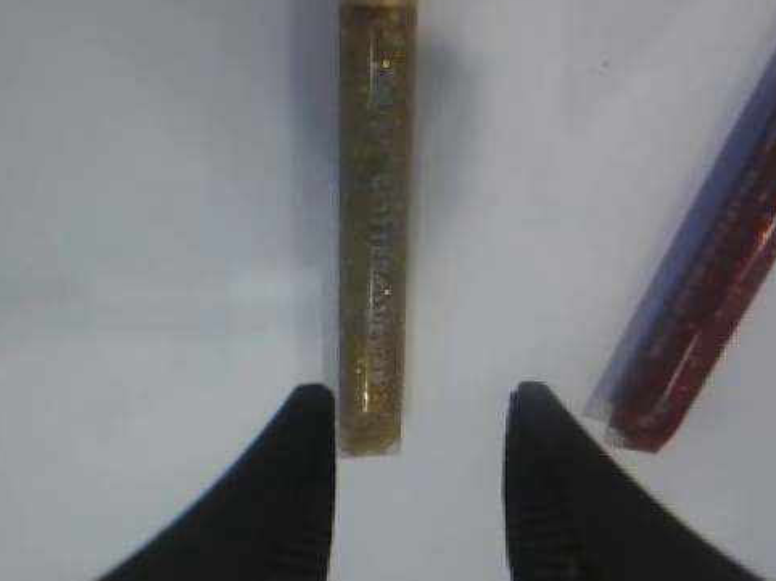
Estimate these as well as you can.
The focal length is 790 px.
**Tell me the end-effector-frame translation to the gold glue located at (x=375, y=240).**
Left by 8 millimetres, up by 16 millimetres, forward by 42 millimetres

